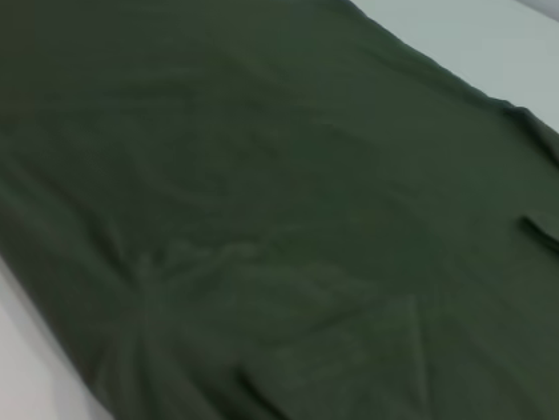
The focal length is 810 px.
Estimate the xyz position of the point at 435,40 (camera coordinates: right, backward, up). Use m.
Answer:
(0.160, -0.829, 0.174)

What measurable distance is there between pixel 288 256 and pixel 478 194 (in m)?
0.17

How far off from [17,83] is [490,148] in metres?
0.33

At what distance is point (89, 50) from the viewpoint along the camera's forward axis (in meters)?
0.56

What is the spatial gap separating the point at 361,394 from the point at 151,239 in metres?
0.12

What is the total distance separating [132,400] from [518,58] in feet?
2.23

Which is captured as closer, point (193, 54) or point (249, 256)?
point (249, 256)

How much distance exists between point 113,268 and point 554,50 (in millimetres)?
722

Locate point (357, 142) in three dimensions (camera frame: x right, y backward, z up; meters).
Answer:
(0.052, -0.541, 0.046)

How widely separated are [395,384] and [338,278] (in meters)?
0.07

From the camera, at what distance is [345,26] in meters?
0.78

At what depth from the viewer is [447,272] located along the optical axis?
1.373 ft

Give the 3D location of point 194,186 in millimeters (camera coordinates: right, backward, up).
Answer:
(-45, -432, 13)

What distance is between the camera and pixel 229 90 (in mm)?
565

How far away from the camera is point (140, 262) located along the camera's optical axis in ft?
1.17

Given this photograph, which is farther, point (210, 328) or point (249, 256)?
point (249, 256)

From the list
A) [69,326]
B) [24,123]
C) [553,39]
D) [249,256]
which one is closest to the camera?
[69,326]

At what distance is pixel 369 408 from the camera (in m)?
0.31

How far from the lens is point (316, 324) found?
13.77 inches

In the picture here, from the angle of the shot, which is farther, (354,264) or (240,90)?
(240,90)

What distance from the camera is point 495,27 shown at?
0.95m

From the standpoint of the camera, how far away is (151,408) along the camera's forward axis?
28.2 cm

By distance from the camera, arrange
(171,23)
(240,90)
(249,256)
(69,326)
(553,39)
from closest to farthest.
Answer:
(69,326), (249,256), (240,90), (171,23), (553,39)
